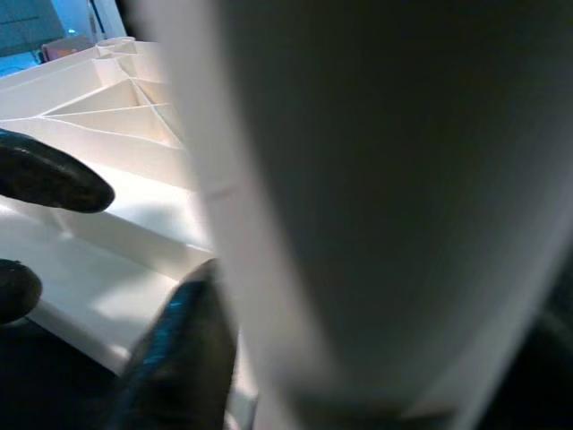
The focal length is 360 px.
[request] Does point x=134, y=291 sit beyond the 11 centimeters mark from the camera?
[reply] Yes.
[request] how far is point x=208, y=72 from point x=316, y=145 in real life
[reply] Just about 2.3 centimeters.
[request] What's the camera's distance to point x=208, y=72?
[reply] 6.1 centimeters, roughly.
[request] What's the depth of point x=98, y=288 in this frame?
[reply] Maybe 15.1 centimeters.
